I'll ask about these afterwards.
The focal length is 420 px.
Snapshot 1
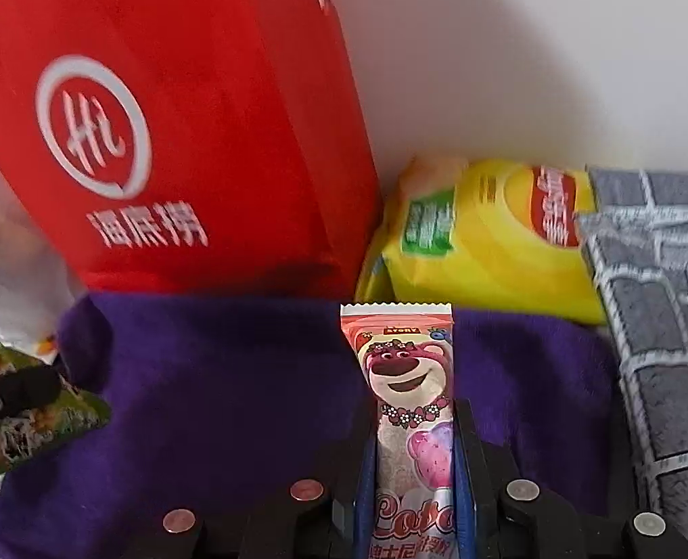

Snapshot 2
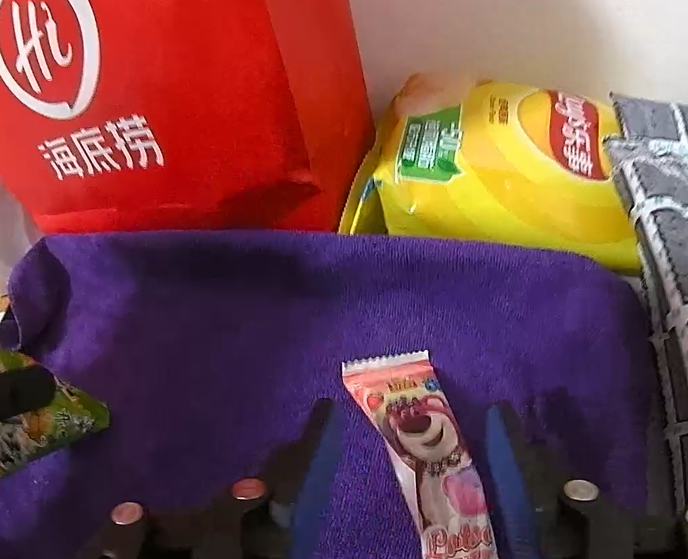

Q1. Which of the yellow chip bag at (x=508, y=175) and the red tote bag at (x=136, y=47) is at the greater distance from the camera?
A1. the yellow chip bag

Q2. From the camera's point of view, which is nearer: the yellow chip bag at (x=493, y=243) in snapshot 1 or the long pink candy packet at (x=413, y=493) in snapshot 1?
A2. the long pink candy packet

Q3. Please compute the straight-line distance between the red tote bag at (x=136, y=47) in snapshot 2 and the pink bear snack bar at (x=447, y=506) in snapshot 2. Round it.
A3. ~8 in

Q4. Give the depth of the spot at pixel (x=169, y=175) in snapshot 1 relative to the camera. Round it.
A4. ~7 in

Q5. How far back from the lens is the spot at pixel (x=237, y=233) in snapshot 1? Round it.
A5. ~8 in

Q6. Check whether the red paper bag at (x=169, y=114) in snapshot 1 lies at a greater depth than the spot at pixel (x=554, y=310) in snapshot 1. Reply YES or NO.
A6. NO

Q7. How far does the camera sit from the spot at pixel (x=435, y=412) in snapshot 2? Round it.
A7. ~6 in

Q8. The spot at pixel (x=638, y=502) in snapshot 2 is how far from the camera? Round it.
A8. ~3 in

